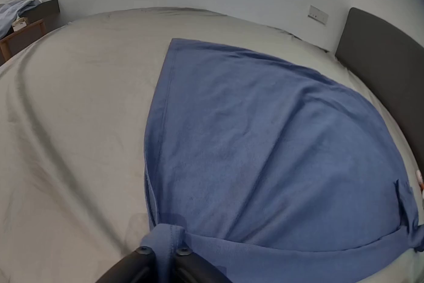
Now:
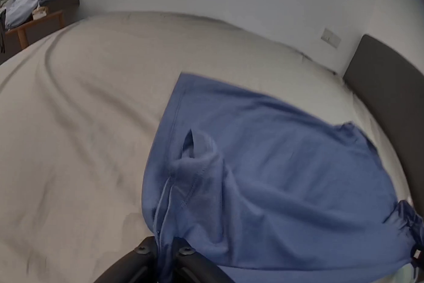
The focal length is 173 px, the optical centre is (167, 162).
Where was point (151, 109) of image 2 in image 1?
[125, 94]
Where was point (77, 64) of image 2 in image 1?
[52, 64]
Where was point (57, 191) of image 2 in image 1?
[20, 197]
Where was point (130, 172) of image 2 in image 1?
[98, 166]
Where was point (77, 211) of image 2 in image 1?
[38, 219]
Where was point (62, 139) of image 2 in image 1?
[29, 139]
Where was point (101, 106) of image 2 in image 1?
[71, 99]
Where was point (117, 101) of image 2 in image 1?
[88, 92]
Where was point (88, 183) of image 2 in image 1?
[50, 184]
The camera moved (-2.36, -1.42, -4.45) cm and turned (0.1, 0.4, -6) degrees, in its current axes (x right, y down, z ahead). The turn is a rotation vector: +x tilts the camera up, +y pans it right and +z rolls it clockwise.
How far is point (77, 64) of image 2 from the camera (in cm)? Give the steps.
Same point in image 1: (52, 64)
Lens distortion: too large to triangulate
Estimated depth ≈ 35.7 cm
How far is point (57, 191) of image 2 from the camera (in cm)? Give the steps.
Same point in image 1: (20, 197)
Lens distortion: too large to triangulate
Estimated depth ≈ 17.4 cm
